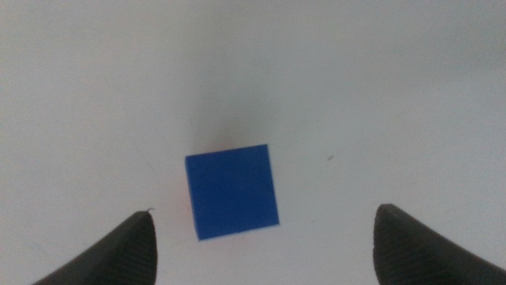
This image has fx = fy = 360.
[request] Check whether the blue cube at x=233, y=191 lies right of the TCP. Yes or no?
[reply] no
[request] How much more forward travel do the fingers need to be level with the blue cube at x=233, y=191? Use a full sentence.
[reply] Projected onto the approach axis, the distance from the fingertips to the blue cube at x=233, y=191 comes to 87 mm.
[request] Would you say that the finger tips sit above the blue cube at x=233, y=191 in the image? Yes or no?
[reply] No.
